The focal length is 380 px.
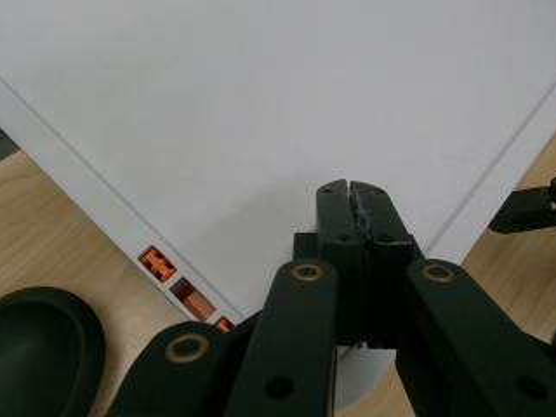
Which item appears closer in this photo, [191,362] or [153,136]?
[191,362]

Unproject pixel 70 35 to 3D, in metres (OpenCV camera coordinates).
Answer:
(-0.067, -0.057, 0.129)

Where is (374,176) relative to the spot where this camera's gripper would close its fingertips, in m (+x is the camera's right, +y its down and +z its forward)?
(0.011, -0.012, 0.007)

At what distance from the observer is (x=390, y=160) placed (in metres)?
0.119

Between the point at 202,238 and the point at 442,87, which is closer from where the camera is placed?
the point at 202,238

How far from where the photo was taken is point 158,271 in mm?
102

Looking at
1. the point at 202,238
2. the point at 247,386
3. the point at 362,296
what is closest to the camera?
the point at 247,386

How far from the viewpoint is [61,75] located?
12.3 cm

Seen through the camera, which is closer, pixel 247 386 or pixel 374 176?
pixel 247 386

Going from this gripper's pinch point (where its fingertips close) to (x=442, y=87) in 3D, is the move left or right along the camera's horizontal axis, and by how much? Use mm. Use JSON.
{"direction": "right", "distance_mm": 40}

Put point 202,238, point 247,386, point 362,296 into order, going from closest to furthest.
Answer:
point 247,386 < point 362,296 < point 202,238

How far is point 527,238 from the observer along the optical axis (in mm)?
296

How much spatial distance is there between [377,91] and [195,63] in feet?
0.205

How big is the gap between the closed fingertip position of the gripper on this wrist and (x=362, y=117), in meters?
0.037

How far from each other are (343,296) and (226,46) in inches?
3.84

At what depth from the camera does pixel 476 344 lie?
5.1 centimetres

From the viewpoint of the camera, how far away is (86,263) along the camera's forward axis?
10.66 inches

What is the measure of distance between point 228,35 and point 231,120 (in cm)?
3.5

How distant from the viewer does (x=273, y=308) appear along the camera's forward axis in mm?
61

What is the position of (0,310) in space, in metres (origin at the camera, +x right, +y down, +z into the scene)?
(-0.160, 0.059, 0.232)

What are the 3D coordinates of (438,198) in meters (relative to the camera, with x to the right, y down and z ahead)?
(0.051, -0.003, 0.115)

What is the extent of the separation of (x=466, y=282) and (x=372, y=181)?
5.6cm

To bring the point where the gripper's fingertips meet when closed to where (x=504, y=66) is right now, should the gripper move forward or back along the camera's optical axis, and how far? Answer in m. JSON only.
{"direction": "forward", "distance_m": 0.027}

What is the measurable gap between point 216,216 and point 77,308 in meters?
0.173

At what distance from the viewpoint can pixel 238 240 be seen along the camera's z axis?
10.7 cm

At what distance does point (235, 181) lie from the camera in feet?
0.372

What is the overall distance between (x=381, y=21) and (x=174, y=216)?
10.6 centimetres
